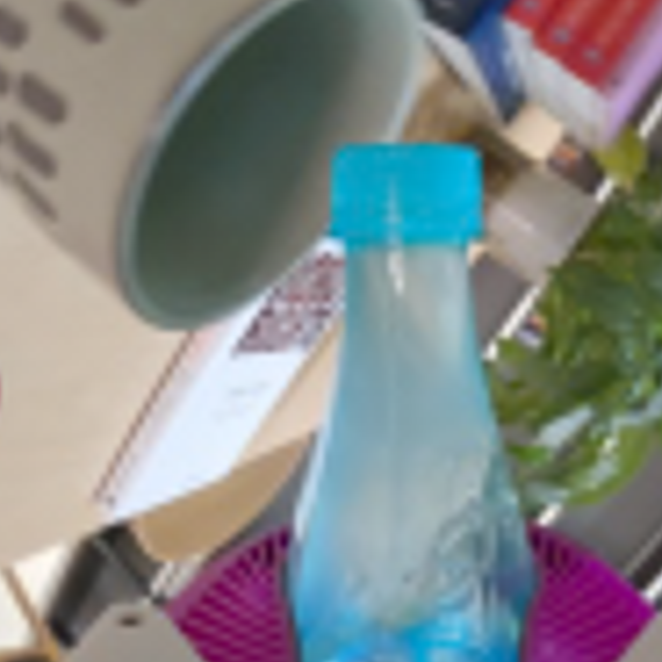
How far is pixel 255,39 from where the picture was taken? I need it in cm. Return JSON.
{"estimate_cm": 16.9}
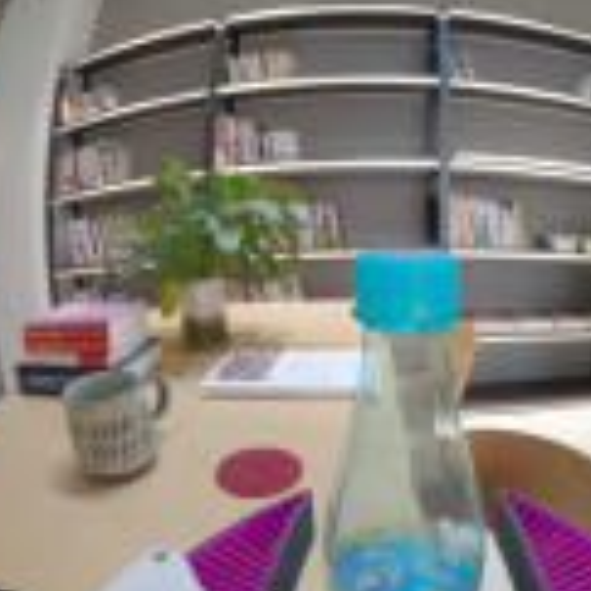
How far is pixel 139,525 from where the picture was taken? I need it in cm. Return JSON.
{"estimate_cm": 31.8}
